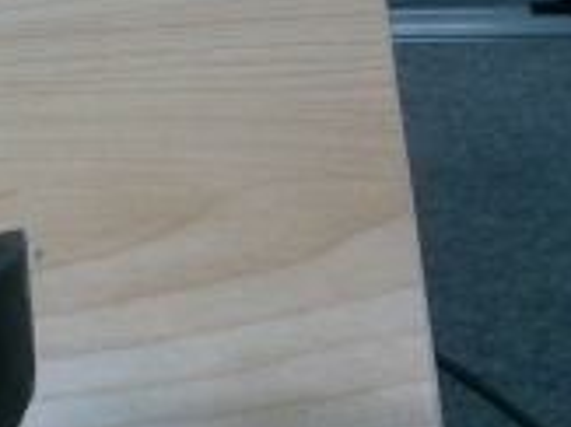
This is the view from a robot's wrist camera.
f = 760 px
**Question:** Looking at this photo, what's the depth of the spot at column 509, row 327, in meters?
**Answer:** 0.869

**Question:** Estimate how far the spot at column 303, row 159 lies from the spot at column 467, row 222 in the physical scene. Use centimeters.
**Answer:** 83.4

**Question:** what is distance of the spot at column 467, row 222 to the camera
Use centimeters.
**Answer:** 97.8

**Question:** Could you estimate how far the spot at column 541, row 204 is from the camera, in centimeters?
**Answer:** 99.3

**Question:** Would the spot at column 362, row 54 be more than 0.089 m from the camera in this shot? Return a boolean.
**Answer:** true

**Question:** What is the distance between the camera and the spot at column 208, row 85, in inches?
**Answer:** 7.8

